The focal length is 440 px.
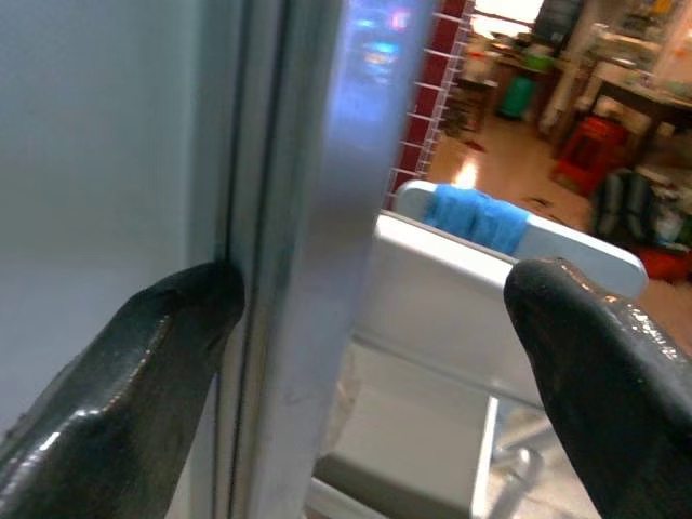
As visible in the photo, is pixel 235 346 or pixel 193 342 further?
pixel 235 346

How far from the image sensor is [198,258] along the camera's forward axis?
98 mm

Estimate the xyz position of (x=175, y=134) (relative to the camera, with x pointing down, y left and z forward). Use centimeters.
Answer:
(-2.4, 3.4, 8.9)

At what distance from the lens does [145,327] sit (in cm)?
6.6

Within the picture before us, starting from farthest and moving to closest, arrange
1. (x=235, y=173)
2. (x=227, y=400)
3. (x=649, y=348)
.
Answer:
(x=227, y=400)
(x=235, y=173)
(x=649, y=348)

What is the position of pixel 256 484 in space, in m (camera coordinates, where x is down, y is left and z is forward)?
(0.073, 0.028, 0.138)

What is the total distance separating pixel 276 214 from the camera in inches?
3.54

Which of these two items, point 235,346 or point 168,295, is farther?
point 235,346

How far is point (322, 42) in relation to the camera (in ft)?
0.248

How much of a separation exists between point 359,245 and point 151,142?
5.2cm

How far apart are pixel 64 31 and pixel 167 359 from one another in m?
0.063

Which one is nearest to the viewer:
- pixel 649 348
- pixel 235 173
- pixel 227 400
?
pixel 649 348

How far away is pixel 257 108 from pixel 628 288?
1.998 ft

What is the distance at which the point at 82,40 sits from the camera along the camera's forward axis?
81 mm

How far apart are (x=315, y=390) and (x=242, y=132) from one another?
0.083m

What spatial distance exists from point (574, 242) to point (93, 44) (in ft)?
1.966

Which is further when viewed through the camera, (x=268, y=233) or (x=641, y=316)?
(x=268, y=233)

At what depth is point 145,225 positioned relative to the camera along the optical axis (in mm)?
102

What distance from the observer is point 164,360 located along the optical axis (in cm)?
6.5

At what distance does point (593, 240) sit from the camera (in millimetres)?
580

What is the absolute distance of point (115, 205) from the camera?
0.325 feet

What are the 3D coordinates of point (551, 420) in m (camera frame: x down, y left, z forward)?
(0.032, -0.040, 0.084)

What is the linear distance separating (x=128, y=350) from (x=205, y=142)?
42mm
